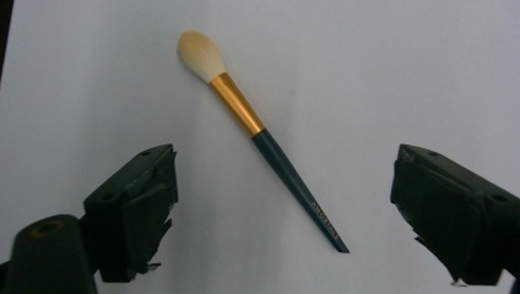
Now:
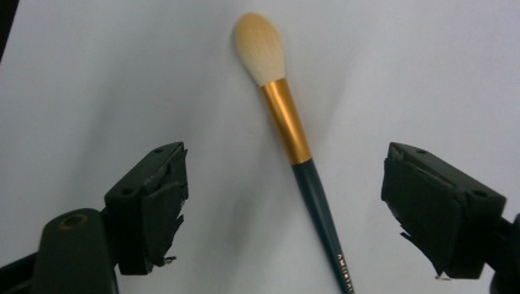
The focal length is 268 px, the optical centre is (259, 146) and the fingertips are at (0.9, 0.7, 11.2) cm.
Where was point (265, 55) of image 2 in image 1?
[205, 57]
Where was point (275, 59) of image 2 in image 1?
[213, 59]
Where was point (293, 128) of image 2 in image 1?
[244, 109]
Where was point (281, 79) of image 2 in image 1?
[223, 73]
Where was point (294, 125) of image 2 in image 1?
[245, 107]
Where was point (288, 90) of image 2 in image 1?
[232, 81]
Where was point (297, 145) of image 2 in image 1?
[249, 121]
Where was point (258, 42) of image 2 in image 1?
[196, 49]
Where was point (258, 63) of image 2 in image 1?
[201, 64]
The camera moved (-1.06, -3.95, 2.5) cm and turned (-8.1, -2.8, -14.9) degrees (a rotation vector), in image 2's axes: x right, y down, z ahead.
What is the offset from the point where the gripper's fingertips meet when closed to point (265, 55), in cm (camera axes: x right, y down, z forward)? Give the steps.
In image 1: (205, 57)
Lens distortion: small
Corrected for the turn = (205, 57) rotated by (8.1, 2.8, 14.9) degrees = (246, 4)
Parallax in y = 4 - 55 = -51 px
Pixels from centre = 4 - 146 = -142 px
Depth = (focal length * move down - pixels from centre * move ahead) / parallax = (268 * (-3.95) - (-142) * 2.5) / (-51) = (-1058.6 - (-355)) / (-51) = -703.6 / (-51) = 13.8 cm
Right of the camera = (x - centre x) * depth / focal length = (265 - 259) * 13.8 / 268 = 0.3 cm
Down from the camera = (y - centre y) * depth / focal length = (55 - 146) * 13.8 / 268 = -4.7 cm
Offset = (right, down, depth) - fingertips = (0.3, -4.7, 13.8) - (0.9, 0.7, 11.2) = (-0.6, -5.4, 2.6) cm
Between the fingers? no
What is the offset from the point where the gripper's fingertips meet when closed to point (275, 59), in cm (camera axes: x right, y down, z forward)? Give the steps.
In image 1: (213, 59)
Lens distortion: small
Corrected for the turn = (213, 59) rotated by (8.1, 2.8, 14.9) degrees = (254, 8)
Parallax in y = 8 - 59 = -51 px
Pixels from centre = 8 - 146 = -138 px
Depth = (focal length * move down - pixels from centre * move ahead) / parallax = (268 * (-3.95) - (-138) * 2.5) / (-51) = (-1058.6 - (-345)) / (-51) = -713.6 / (-51) = 14.0 cm
Right of the camera = (x - centre x) * depth / focal length = (275 - 259) * 14.0 / 268 = 0.8 cm
Down from the camera = (y - centre y) * depth / focal length = (59 - 146) * 14.0 / 268 = -4.5 cm
Offset = (right, down, depth) - fingertips = (0.8, -4.5, 14.0) - (0.9, 0.7, 11.2) = (-0.1, -5.2, 2.8) cm
Between the fingers? no
